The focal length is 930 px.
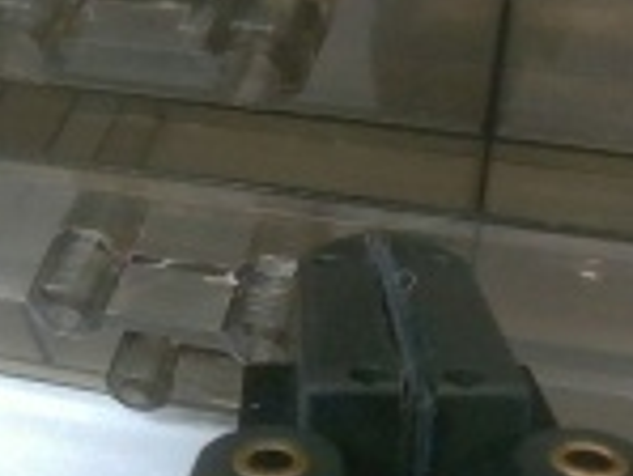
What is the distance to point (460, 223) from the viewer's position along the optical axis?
0.09m

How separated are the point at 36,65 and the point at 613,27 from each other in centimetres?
6.0

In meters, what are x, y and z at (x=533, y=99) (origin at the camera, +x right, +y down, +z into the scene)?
(0.023, -0.015, 0.101)

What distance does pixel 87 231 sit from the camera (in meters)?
0.11

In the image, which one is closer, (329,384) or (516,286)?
(329,384)

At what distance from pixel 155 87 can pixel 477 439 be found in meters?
0.05

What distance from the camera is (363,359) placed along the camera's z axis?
0.264 feet

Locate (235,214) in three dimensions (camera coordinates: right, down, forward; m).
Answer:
(-0.009, -0.003, 0.102)

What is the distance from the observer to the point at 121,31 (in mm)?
99

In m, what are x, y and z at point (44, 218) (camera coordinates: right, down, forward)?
(-0.032, -0.002, 0.109)

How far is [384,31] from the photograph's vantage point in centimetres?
9.8

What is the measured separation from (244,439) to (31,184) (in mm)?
46

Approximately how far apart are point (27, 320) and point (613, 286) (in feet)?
0.33

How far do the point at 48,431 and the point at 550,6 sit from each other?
0.372 feet

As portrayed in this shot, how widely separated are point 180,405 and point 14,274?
0.140ft

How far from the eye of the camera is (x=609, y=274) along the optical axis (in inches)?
3.68

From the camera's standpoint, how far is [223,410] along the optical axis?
0.476ft

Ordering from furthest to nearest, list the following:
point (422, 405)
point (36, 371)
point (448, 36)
point (36, 371)
point (448, 36)
point (422, 405)

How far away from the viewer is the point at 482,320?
87mm

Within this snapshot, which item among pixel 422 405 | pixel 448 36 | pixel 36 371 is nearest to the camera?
pixel 422 405

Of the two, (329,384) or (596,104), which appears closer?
(329,384)

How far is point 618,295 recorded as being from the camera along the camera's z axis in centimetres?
9.5
